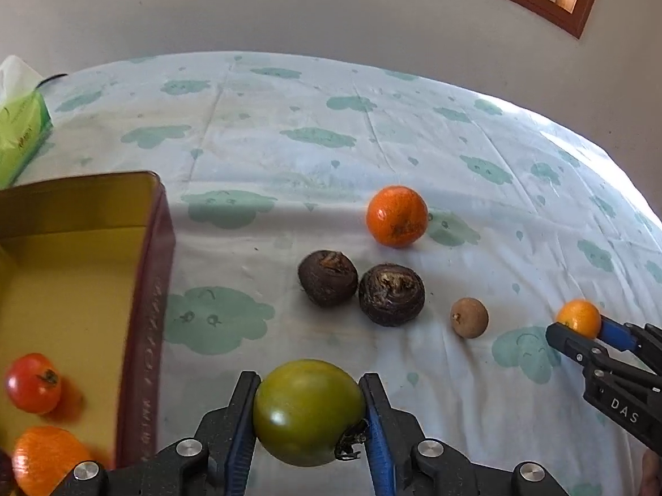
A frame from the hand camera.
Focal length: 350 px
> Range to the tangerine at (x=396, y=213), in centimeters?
21.5 centimeters
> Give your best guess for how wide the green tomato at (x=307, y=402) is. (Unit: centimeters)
2.9 centimeters
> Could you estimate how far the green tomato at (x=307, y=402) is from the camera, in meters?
0.097 meters
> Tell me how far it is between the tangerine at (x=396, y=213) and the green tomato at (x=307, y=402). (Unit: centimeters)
15.5 centimeters
